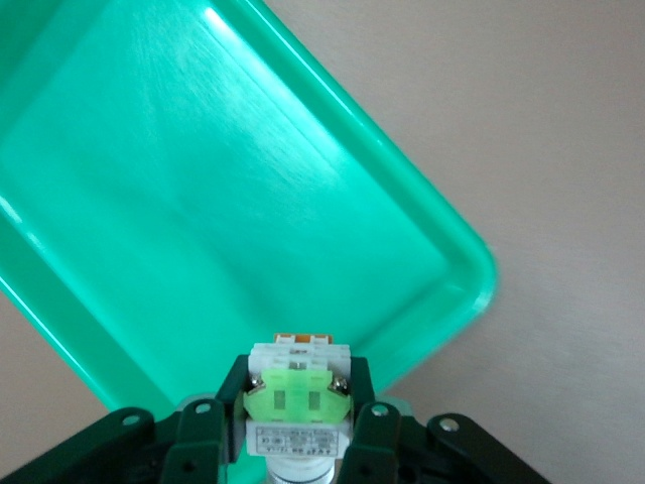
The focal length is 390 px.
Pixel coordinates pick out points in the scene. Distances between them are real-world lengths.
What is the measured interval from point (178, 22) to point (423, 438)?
0.863 ft

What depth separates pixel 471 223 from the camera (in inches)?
9.16

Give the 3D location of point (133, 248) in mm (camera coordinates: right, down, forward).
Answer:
(-133, 2, 269)

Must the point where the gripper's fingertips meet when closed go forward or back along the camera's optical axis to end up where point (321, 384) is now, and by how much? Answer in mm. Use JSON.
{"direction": "back", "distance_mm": 31}

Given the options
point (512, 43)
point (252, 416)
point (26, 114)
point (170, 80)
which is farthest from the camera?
point (26, 114)

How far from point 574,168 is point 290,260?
0.175 m

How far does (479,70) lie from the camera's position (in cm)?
22.0

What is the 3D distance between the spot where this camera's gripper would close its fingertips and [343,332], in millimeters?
92

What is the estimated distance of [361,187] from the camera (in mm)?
238

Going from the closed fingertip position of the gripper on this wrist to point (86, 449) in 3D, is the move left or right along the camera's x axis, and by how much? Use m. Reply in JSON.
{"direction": "left", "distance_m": 0.049}

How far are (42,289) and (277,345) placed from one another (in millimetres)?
218

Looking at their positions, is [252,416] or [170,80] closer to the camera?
[252,416]

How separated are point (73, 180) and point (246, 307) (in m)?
0.150

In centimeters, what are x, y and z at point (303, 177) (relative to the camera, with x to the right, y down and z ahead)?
(-1.4, -4.2, 24.3)

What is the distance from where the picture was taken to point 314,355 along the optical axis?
5.65 inches

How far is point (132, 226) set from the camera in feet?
0.876

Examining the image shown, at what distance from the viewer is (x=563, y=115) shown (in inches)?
8.53

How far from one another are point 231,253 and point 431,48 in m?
0.174

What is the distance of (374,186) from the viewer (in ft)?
0.777

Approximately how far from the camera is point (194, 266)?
0.864 feet

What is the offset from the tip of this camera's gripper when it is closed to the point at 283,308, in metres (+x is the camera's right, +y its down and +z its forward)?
(-0.017, -0.022, 0.093)

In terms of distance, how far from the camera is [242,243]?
255 millimetres

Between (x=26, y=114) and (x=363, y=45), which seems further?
(x=26, y=114)

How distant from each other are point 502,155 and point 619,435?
0.607ft

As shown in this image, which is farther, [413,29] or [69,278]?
[69,278]

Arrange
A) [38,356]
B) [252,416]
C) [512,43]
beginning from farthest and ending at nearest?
[38,356]
[512,43]
[252,416]

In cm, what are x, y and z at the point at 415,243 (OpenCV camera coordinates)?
(5.5, -0.2, 23.8)
